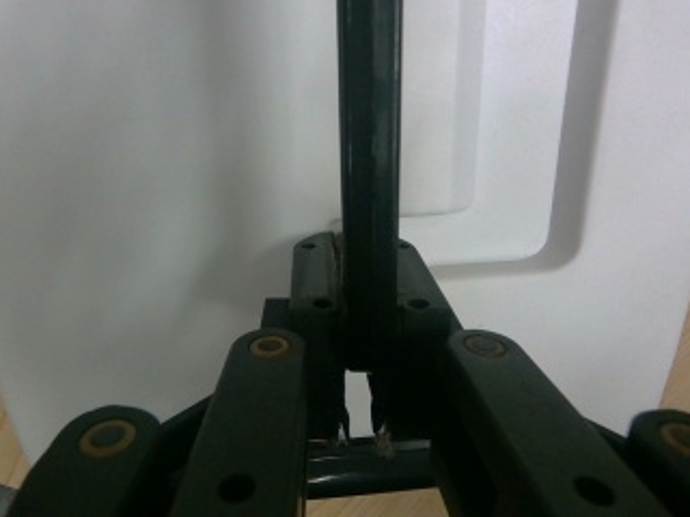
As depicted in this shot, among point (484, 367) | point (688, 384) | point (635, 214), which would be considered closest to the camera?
point (484, 367)

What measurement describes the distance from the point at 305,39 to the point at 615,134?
0.076m

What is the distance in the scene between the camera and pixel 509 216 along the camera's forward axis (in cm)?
12.2

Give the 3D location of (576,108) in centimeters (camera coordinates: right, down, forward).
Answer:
(5.4, -3.5, 11.4)

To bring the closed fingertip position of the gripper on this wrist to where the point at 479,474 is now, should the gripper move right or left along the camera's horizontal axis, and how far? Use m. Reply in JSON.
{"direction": "right", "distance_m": 0.018}

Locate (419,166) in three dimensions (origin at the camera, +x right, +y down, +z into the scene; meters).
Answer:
(0.018, -0.022, 0.114)

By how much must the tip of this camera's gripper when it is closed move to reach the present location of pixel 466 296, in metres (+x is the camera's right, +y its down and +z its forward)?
(0.031, 0.003, 0.011)

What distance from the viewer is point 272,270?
115 millimetres

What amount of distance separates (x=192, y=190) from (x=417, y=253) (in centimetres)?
5.6

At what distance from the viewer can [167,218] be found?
10.8 cm

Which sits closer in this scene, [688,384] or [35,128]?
[35,128]

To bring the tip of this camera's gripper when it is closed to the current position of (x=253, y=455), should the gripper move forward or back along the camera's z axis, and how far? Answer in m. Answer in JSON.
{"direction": "back", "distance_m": 0.061}

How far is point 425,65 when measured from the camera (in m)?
0.107

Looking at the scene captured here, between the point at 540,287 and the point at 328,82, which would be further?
the point at 540,287

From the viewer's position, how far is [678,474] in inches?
2.20

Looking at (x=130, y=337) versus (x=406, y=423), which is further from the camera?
(x=130, y=337)

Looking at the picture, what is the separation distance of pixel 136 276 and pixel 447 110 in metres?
0.084

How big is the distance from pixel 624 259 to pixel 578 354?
0.092ft

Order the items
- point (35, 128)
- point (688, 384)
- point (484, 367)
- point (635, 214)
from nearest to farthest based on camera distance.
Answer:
point (484, 367) < point (35, 128) < point (635, 214) < point (688, 384)

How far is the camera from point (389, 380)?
0.080 metres

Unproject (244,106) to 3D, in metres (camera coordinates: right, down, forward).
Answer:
(-0.023, -0.034, 0.103)

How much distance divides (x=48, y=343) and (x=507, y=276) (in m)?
0.118

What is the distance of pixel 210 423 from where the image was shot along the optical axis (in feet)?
0.186

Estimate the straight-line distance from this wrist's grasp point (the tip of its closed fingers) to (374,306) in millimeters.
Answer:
36

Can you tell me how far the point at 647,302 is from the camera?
13.0cm

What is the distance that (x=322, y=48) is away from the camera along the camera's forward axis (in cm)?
10.2

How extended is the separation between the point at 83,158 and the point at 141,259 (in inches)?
1.05
